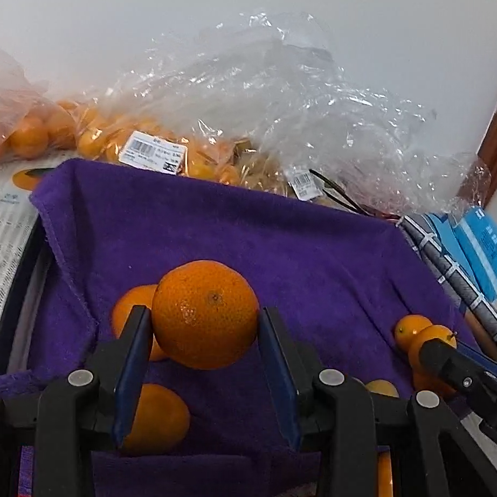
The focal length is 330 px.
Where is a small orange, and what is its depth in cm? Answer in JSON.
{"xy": [160, 423], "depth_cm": 11.3}
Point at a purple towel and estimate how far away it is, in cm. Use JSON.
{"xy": [340, 275], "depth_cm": 26.9}
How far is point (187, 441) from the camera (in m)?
0.129
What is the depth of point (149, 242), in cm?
23.6
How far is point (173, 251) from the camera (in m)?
0.237
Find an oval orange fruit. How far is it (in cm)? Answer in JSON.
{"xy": [205, 307], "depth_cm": 10.8}
